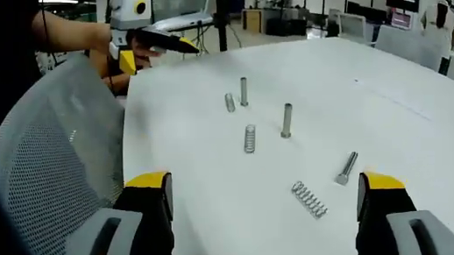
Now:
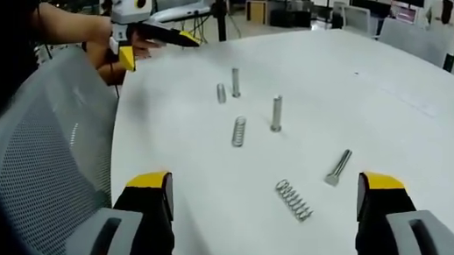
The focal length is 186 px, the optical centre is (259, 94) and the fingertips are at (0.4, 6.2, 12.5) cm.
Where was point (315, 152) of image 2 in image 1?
[323, 155]
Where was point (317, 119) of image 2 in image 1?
[323, 125]
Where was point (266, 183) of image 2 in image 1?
[278, 186]
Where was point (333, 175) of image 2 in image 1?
[343, 175]
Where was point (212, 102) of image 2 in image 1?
[220, 111]
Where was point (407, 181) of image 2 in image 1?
[408, 179]
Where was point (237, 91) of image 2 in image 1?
[246, 100]
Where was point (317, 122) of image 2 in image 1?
[323, 128]
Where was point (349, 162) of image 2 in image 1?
[355, 163]
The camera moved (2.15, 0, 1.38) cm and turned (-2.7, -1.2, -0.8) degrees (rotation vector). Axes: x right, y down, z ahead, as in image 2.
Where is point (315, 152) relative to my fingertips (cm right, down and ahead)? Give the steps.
In image 1: (323, 155)
Lens distortion: too large to triangulate
Depth by eye: about 24.1 cm
Right of the camera: about 7.8 cm
Down from the camera: about 8.0 cm
Offset = (right, down, depth) - fingertips = (7.8, 8.0, 24.1) - (0.4, 6.2, 12.5) = (7.4, 1.8, 11.6) cm
Is that point where the fingertips would close? no
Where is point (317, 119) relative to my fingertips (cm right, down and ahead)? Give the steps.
In image 1: (323, 125)
Lens distortion: small
With the camera's turn undone = (323, 125) rotated by (2.7, 1.2, 0.8) degrees = (327, 117)
Parallax in x = 327 - 317 = 10 px
Pixels from centre = 327 - 259 = 68 px
Depth = (focal length * move right - pixels from centre * move ahead) / parallax = (186 * 2.15 - 68 * 1.38) / 10 = (399.9 - 93.84) / 10 = 306.06 / 10 = 30.6 cm
Right of the camera: about 10.1 cm
Down from the camera: about 4.3 cm
Offset = (right, down, depth) - fingertips = (10.1, 4.3, 30.6) - (0.4, 6.2, 12.5) = (9.7, -1.9, 18.1) cm
Is that point where the fingertips would close? no
